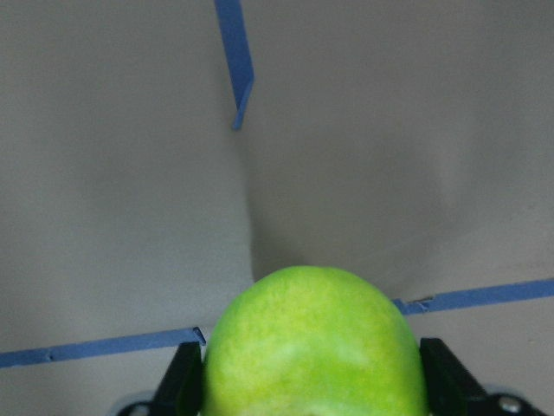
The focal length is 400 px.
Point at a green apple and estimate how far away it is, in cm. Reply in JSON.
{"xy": [312, 342], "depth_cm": 13.1}
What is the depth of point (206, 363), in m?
0.14
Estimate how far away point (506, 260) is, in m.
0.18
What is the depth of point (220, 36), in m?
0.16
